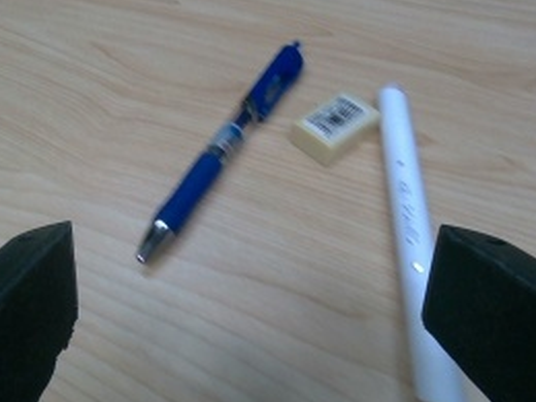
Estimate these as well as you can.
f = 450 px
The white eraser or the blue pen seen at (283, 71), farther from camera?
The blue pen
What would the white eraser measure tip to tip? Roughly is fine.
4 cm
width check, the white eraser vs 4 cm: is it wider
Nope
